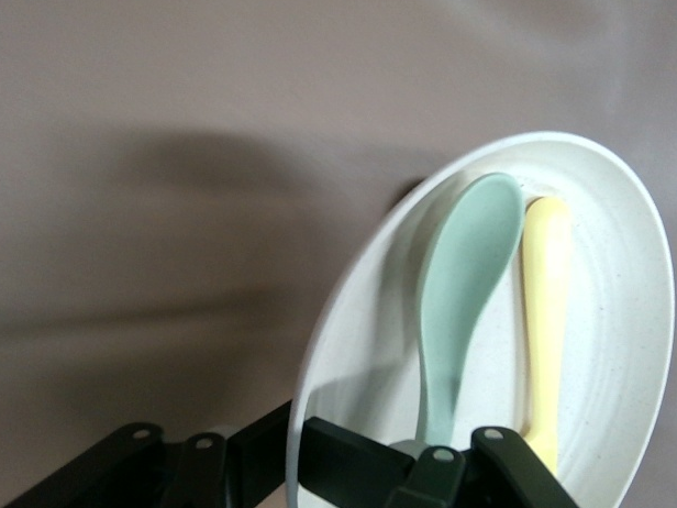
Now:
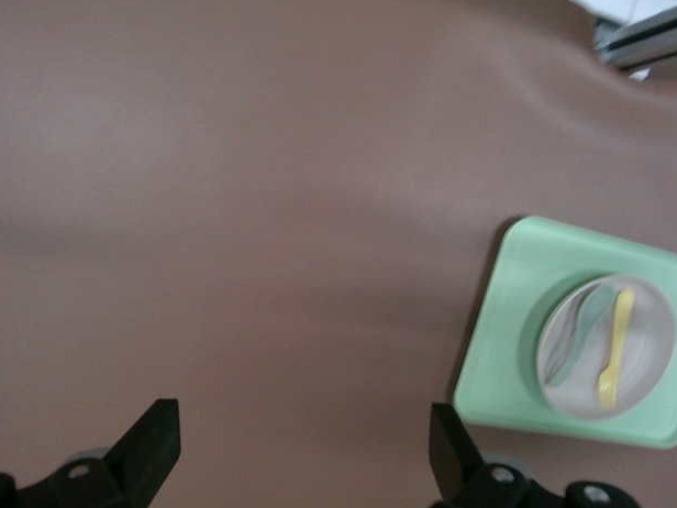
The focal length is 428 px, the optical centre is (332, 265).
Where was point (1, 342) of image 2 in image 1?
out of view
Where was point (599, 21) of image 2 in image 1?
out of view
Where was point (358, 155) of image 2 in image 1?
[110, 109]
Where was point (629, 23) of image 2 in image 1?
out of view
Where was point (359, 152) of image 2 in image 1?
[110, 102]
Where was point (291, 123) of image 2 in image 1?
out of view
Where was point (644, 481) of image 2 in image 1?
hidden
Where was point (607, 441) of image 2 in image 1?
hidden
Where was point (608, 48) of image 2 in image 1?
out of view
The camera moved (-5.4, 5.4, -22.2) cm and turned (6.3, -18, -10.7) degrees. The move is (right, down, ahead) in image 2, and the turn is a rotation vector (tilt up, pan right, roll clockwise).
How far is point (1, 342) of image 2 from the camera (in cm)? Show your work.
Match in image 1: out of view, so can't triangulate
Estimated depth: about 43.0 cm
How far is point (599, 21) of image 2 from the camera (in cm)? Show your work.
Match in image 1: out of view, so can't triangulate
Estimated depth: about 47.8 cm
